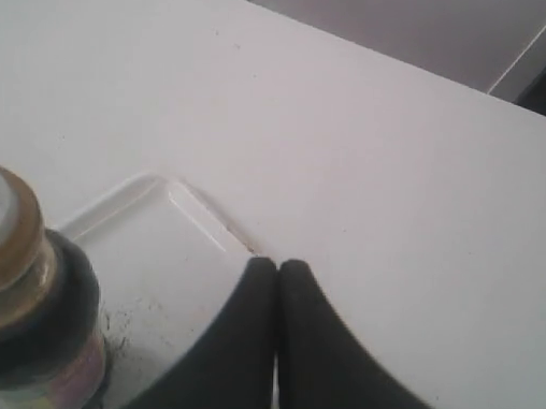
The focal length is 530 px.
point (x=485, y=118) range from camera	56.3 centimeters
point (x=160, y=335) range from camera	37.9 centimeters
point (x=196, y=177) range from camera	45.0 centimeters
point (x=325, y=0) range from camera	103.9 centimeters
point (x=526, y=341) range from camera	44.0 centimeters
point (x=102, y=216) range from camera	40.9 centimeters
